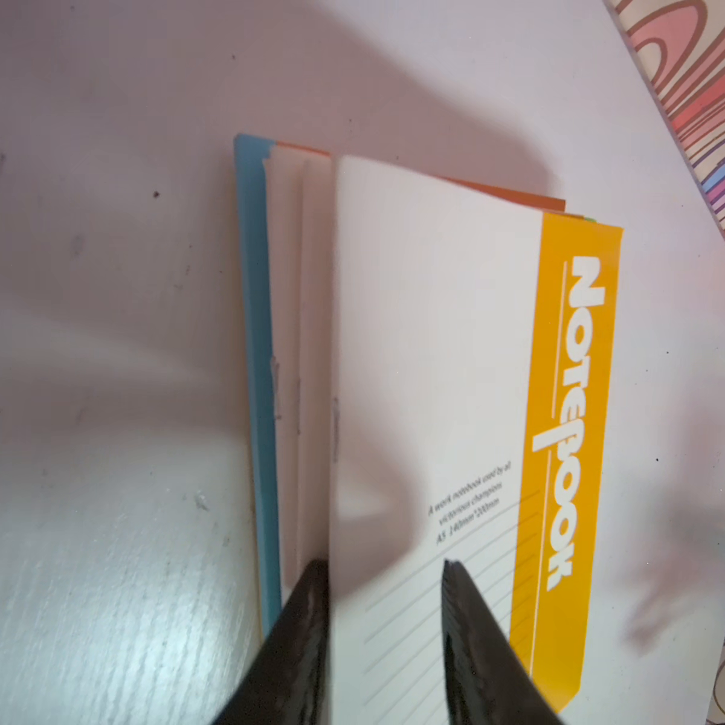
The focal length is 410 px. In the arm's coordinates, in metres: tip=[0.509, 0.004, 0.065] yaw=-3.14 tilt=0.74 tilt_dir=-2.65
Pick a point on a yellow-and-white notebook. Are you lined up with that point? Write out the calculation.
Yellow-and-white notebook: at (434, 376)
Where the gripper would land if lowered straight down: (376, 581)
Gap right in the picture: about 0.021 m
Gap up in the picture: about 0.044 m
Picture right, in the arm's axes = (cos(yaw), sin(yaw)) = (cos(-3.14), sin(-3.14)) = (-1.000, -0.002)
Picture up, in the arm's axes = (-sin(yaw), cos(yaw)) = (0.002, -1.000)
Move = gap right * picture right + gap up * picture up = 0.021 * (-1.000, -0.002) + 0.044 * (0.002, -1.000) = (-0.021, -0.044) m
Target = tip + move = (0.509, 0.004) + (-0.021, -0.044) = (0.488, -0.040) m
Distance to move = sqrt((-0.021)^2 + (-0.044)^2) = 0.049 m
Lined up (within 0.02 m)? 0.049 >= 0.02, so no
